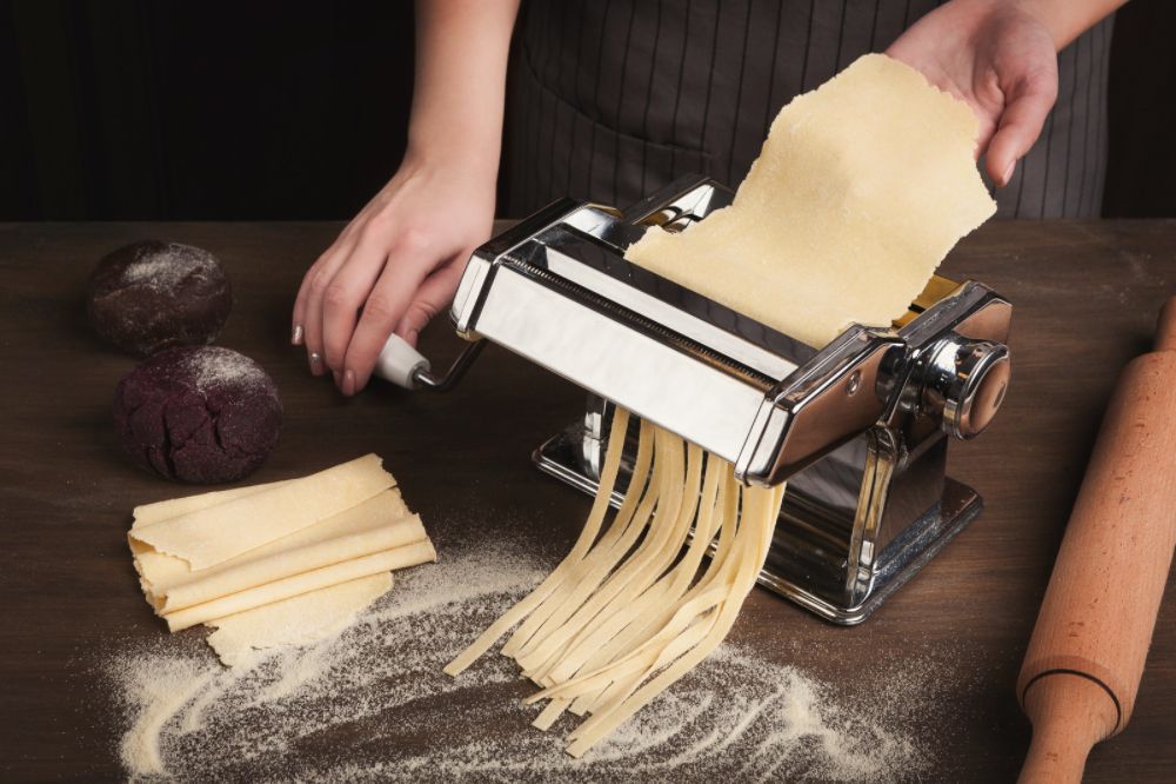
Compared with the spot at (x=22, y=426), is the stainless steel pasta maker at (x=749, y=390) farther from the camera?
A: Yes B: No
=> B
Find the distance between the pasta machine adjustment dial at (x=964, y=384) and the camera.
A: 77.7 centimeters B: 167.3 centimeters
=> A
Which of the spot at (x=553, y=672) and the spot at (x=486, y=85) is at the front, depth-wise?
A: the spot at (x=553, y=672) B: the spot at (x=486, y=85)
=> A
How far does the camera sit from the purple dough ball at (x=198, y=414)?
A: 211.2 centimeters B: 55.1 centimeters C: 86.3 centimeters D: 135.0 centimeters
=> C
